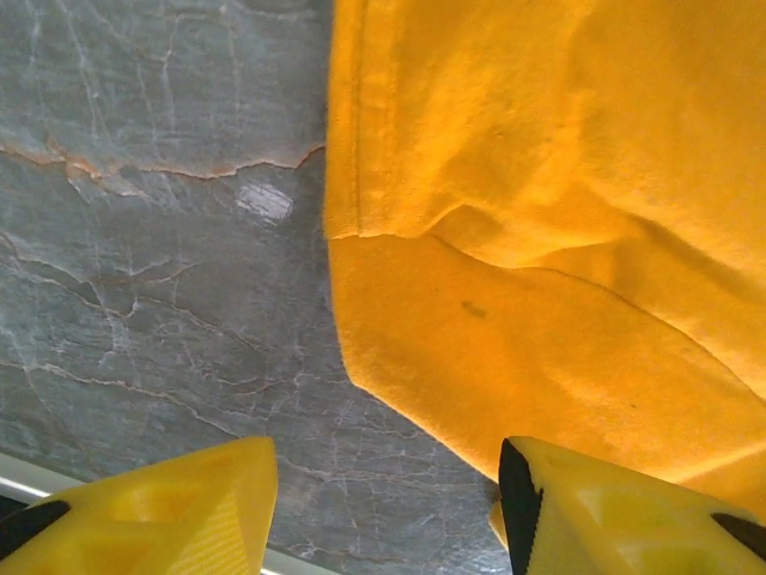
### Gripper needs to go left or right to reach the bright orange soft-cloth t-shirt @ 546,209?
right

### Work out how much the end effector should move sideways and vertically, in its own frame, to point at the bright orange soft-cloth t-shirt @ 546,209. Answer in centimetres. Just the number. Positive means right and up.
3.4, 4.4

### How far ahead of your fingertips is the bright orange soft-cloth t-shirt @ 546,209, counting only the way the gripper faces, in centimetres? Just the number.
2.9

